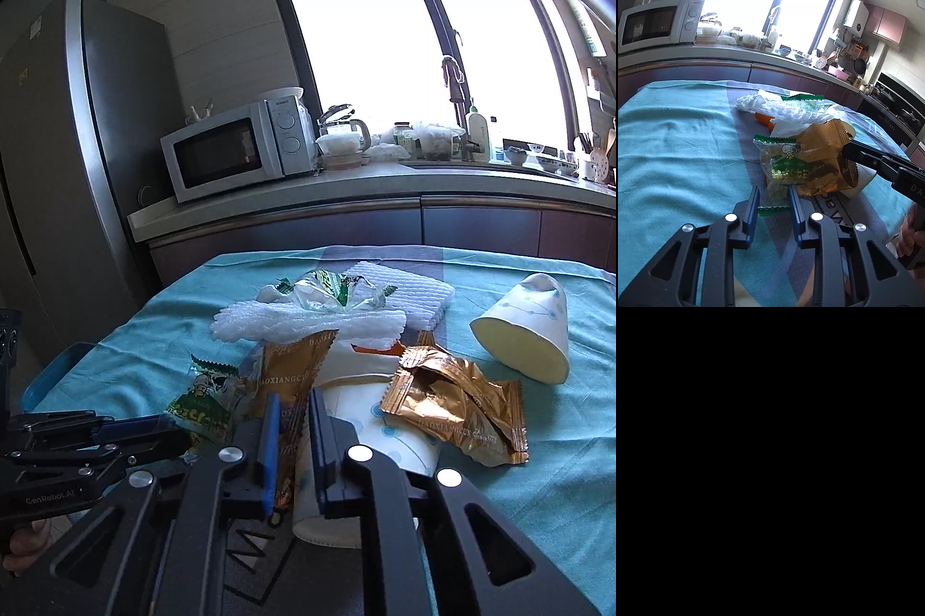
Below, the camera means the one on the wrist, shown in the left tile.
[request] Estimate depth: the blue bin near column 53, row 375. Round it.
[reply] about 41 centimetres
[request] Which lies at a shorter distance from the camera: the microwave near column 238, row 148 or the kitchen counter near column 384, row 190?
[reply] the kitchen counter
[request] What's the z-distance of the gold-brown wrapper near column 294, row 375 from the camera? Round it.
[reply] about 13 centimetres
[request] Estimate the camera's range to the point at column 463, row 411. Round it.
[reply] about 12 centimetres
